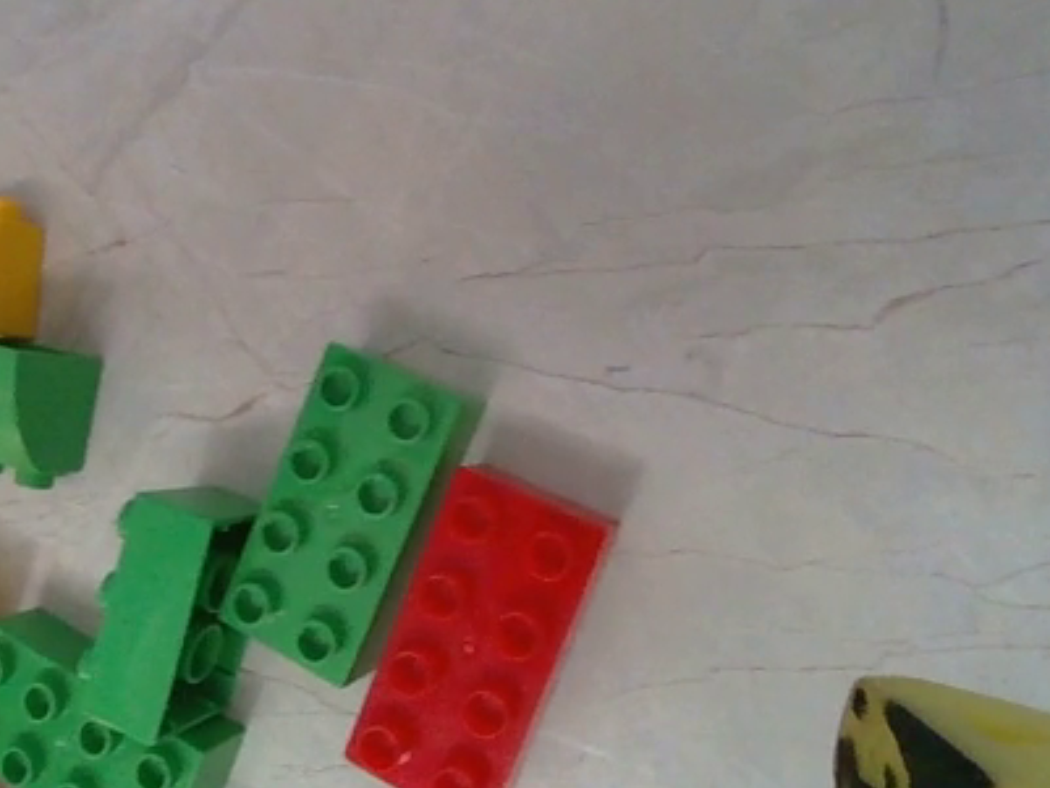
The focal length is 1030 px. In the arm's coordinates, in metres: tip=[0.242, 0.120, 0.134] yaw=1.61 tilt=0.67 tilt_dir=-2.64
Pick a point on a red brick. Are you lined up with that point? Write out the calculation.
Red brick: pixel (485, 645)
Where the gripper would land if lowered straight down: (584, 602)
Error right in the picture ~ -0.018 m
Error up in the picture ~ -0.008 m
Picture right, in the arm's axes = (cos(yaw), sin(yaw)) = (cos(1.61), sin(1.61)) = (-0.039, 0.999)
Picture up, in the arm's axes = (-sin(yaw), cos(yaw)) = (-0.999, -0.039)
Move = error right * picture right + error up * picture up = -0.018 * (-0.039, 0.999) + (-0.008) * (-0.999, -0.039) = (0.009, -0.018) m
Goal = tip + move = (0.242, 0.120) + (0.009, -0.018) = (0.251, 0.102) m
Distance to move = sqrt(0.009**2 + (-0.018)**2) = 0.02012 m
Lined up (within 0.02 m)? 0.02012 >= 0.02, so no
